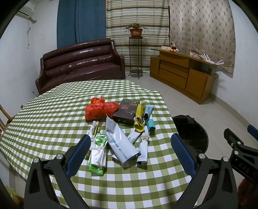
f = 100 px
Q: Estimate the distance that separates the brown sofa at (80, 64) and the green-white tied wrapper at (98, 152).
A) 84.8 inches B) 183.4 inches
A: A) 84.8 inches
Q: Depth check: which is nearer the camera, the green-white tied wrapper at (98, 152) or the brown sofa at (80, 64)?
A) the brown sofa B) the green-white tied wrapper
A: B) the green-white tied wrapper
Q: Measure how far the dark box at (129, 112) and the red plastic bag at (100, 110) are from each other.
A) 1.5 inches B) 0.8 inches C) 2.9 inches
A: C) 2.9 inches
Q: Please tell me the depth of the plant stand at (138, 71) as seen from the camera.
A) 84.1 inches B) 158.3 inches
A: A) 84.1 inches
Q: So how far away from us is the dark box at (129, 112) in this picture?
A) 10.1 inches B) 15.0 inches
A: A) 10.1 inches
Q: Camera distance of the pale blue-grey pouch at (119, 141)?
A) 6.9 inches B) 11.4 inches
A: A) 6.9 inches
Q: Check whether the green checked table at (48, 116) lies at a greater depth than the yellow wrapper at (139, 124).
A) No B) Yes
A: B) Yes
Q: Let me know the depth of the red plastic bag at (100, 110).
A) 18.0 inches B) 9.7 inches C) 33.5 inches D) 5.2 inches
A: B) 9.7 inches
